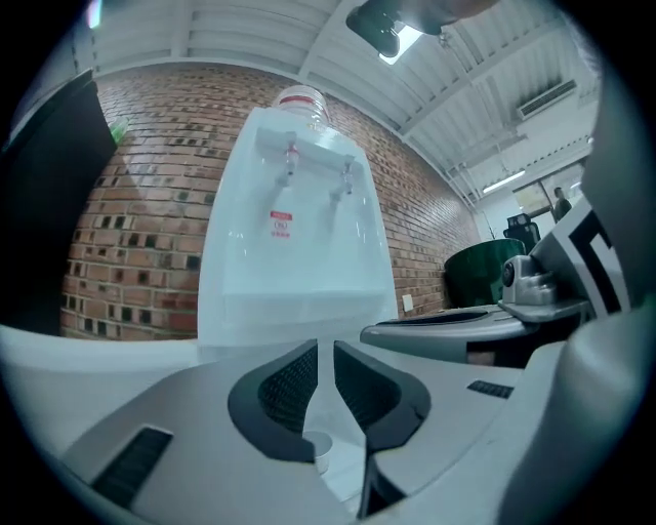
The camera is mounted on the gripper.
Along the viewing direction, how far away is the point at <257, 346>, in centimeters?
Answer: 14
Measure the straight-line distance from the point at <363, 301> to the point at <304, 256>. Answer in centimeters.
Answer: 11
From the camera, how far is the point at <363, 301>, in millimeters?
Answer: 215
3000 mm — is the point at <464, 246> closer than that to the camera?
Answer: Yep
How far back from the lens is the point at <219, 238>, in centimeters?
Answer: 15
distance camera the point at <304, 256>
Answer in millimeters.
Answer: 230
